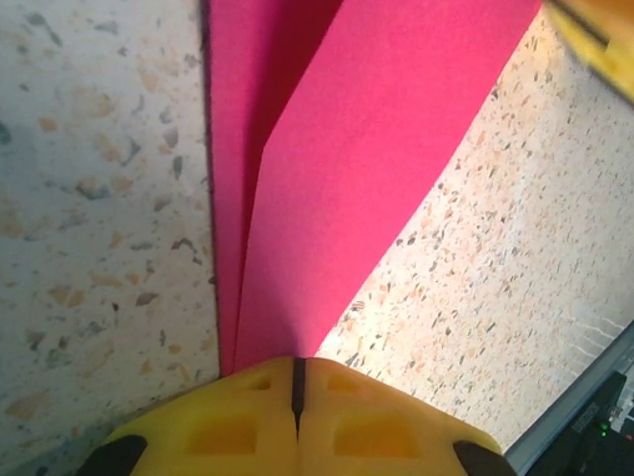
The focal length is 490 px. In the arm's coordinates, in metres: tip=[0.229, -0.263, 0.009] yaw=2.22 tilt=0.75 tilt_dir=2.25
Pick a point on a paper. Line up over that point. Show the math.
Paper: at (365, 36)
Spot straight below the gripper: (288, 376)
Gap right in the picture ≈ 0.016 m
Gap up in the picture ≈ 0.062 m
Picture right, in the arm's axes = (cos(yaw), sin(yaw)) = (cos(2.22), sin(2.22)) = (-0.605, 0.797)
Picture up, in the arm's axes = (-sin(yaw), cos(yaw)) = (-0.797, -0.605)
Move = gap right · picture right + gap up · picture up = 0.016 · (-0.605, 0.797) + 0.062 · (-0.797, -0.605) = (-0.059, -0.025) m
New position = tip + move = (0.229, -0.263) + (-0.059, -0.025) = (0.170, -0.288) m
Distance to move = √((-0.059)² + (-0.025)²) = 0.064 m
Already lined up (within 0.02 m)? 0.064 ≥ 0.02, so no
